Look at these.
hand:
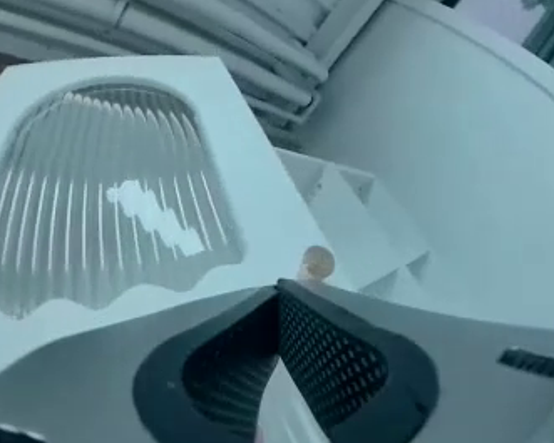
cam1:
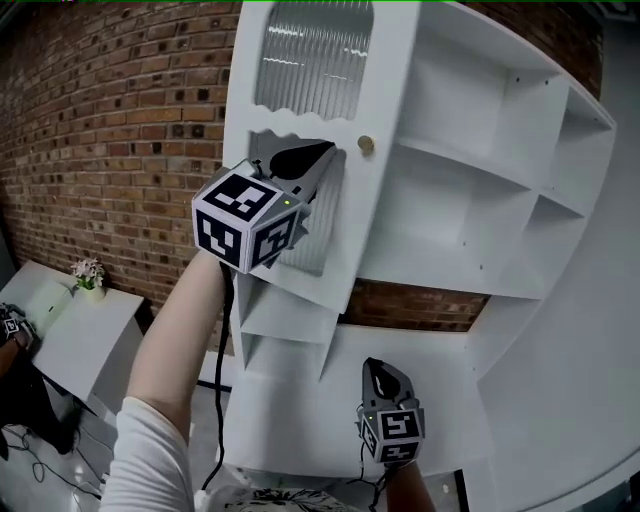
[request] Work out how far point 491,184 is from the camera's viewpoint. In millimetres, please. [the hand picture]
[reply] 846mm
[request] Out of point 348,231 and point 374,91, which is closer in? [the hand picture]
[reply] Point 348,231
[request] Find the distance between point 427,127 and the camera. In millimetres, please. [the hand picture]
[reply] 1006mm
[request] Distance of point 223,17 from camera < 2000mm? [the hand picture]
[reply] Yes
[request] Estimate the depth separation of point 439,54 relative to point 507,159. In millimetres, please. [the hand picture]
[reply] 121mm
